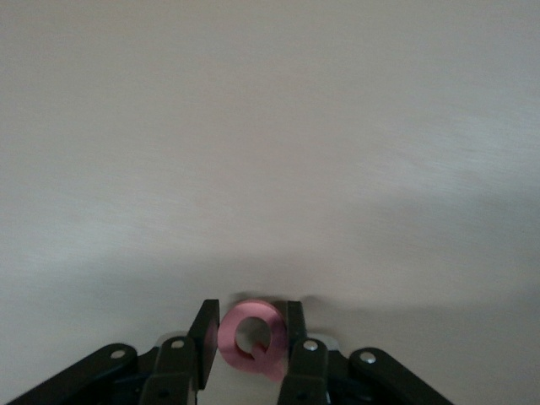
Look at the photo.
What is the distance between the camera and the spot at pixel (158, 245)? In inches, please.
6.9
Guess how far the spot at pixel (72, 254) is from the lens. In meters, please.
0.183
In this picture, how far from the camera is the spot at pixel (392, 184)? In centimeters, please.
16.1
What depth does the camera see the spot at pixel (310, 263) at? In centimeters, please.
16.5
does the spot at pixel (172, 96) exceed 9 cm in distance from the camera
Yes
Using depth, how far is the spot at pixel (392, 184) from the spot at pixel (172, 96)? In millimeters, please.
126
